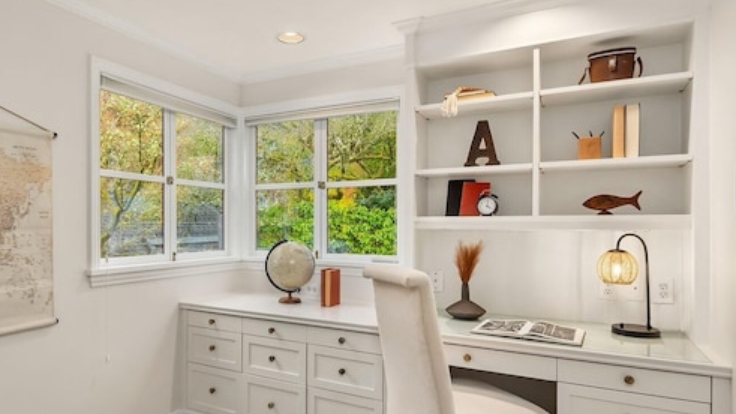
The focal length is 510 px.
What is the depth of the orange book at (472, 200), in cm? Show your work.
Opposite edges: (475, 180), (475, 216)
True size: about 19.2 cm
Size in the image = 216 - 180 = 36 px
Depth = focal length * true size / size in the image = 510 * 19.2 / 36 = 272.0 cm
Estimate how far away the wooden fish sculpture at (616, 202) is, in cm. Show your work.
Opposite edges: (582, 205), (639, 201)
True size: about 26.8 cm
Size in the image = sqrt((639 - 582)^2 + (205 - 201)^2) = 57 px
Depth = focal length * true size / size in the image = 510 * 26.8 / 57 = 239.8 cm
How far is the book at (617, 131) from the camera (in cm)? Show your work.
Opposite edges: (618, 105), (618, 158)
True size: about 24.2 cm
Size in the image = 158 - 105 = 53 px
Depth = focal length * true size / size in the image = 510 * 24.2 / 53 = 232.9 cm
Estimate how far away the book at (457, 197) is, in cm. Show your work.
Opposite edges: (458, 178), (458, 216)
True size: about 20.6 cm
Size in the image = 216 - 178 = 38 px
Depth = focal length * true size / size in the image = 510 * 20.6 / 38 = 276.5 cm
